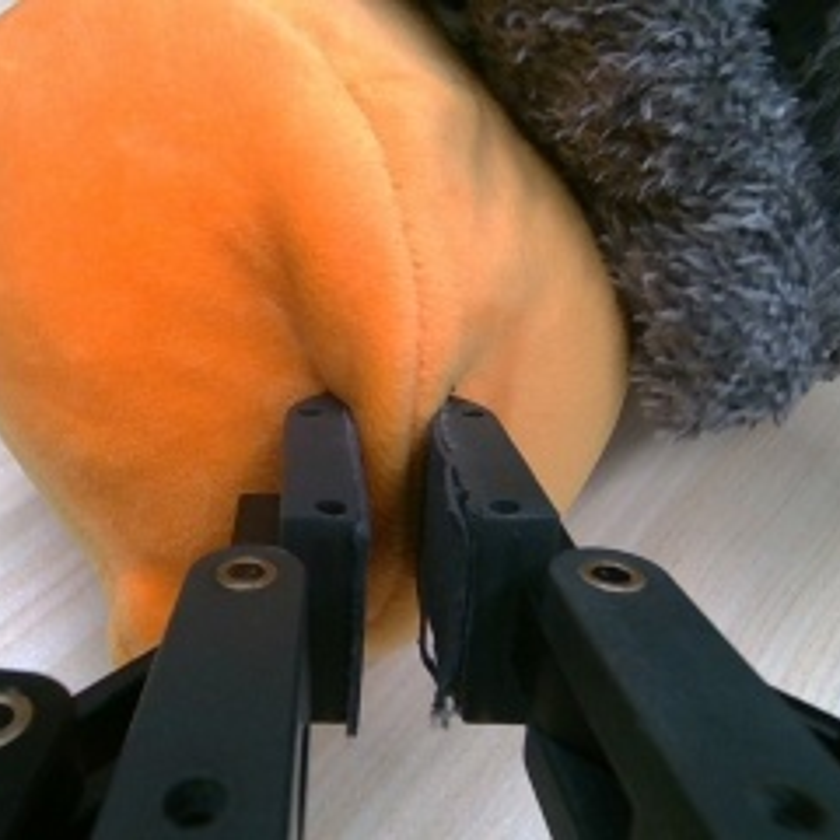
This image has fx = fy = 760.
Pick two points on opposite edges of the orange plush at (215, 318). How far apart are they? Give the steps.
Real size ~ 8.6 cm
Edges: (8, 439), (519, 141)
Size in the image = sqrt((519 - 8)**2 + (439 - 141)**2) = 592 px
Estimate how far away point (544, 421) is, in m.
0.118
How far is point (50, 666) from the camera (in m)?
0.150
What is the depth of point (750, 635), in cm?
16.5
